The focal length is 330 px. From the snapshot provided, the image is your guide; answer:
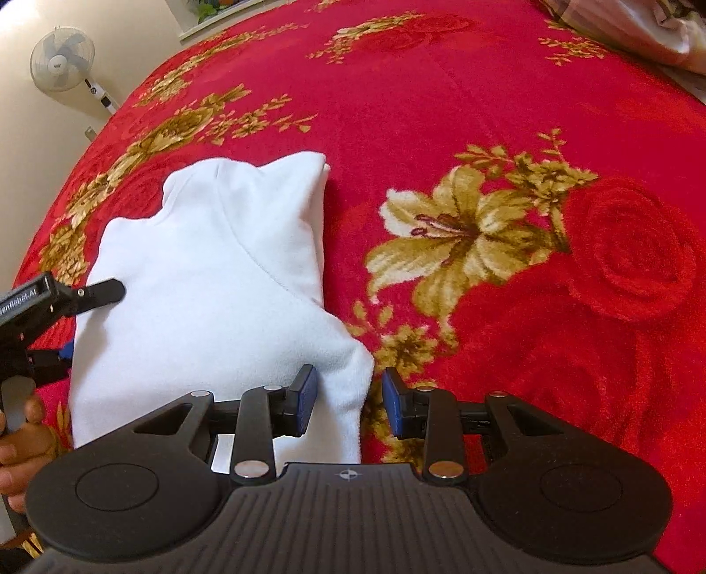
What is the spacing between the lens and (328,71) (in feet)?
1.36

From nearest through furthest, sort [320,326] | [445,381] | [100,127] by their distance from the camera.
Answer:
[320,326] < [445,381] < [100,127]

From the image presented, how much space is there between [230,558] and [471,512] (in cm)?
3.9

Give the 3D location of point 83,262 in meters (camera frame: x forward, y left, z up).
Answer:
(0.348, 0.371, 0.046)

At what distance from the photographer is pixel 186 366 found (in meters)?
0.16

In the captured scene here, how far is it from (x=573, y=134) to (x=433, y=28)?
1.324ft

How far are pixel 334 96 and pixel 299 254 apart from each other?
0.29 meters

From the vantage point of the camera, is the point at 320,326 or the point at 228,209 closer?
the point at 320,326

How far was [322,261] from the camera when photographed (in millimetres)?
216

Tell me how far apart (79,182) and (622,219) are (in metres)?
0.95

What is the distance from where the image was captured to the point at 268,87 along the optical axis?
0.44 metres

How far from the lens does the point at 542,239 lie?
19.7 centimetres

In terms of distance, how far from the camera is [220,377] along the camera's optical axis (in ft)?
0.50

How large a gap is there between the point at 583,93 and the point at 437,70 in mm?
196

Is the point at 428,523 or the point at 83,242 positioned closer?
the point at 428,523

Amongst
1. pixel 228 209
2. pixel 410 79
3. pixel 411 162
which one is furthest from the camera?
pixel 410 79

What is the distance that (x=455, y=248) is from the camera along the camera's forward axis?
21.0 centimetres

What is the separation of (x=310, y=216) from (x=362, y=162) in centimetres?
11.0

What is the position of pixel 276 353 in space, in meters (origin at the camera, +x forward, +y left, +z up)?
(0.151, 0.035, -0.027)

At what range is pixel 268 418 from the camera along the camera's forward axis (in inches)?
3.07

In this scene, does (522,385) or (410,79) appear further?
(410,79)

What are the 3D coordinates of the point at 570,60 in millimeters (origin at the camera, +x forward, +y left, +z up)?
(325, -343, 365)

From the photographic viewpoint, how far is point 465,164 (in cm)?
24.6
